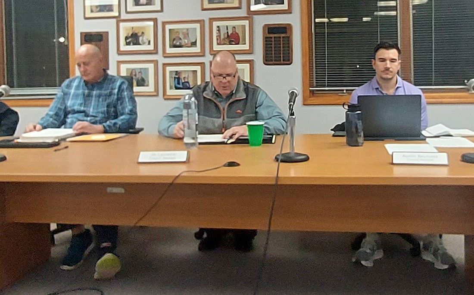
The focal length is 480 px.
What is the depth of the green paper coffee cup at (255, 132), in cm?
197.8
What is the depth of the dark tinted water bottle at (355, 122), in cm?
193.0
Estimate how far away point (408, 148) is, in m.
1.75
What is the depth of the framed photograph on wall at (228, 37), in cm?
375.4
